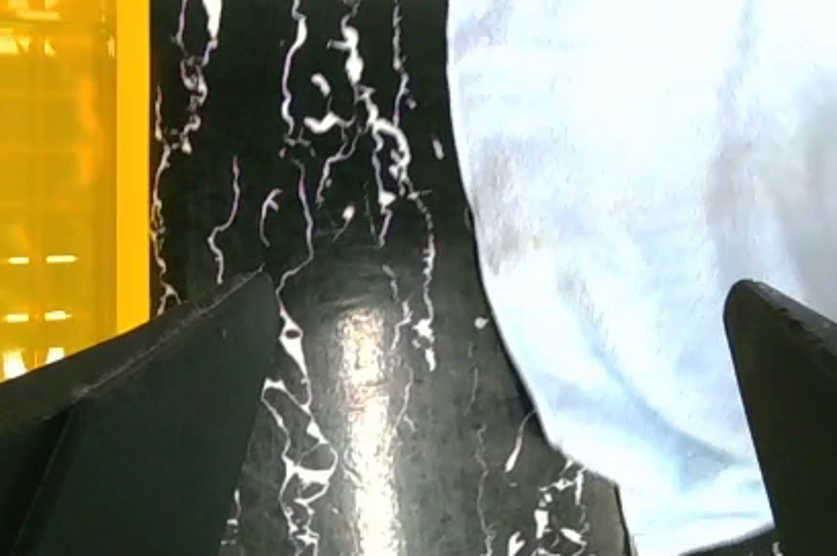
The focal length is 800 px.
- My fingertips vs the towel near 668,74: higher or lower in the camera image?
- lower
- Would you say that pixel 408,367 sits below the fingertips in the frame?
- yes
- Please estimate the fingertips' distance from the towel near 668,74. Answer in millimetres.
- 357 mm
